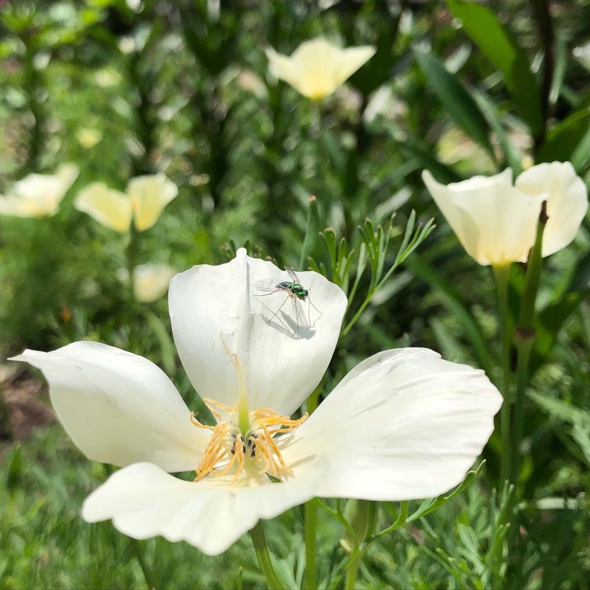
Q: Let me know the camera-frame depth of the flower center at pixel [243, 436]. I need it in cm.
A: 11.6 cm
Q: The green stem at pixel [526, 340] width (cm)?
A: 0.3 cm
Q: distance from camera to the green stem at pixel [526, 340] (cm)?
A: 14.7 cm
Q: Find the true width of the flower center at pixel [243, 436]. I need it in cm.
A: 1.4 cm
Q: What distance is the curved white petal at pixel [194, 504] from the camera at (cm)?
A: 9.7 cm
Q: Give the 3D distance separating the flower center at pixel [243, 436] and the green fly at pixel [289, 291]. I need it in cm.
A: 2.2 cm
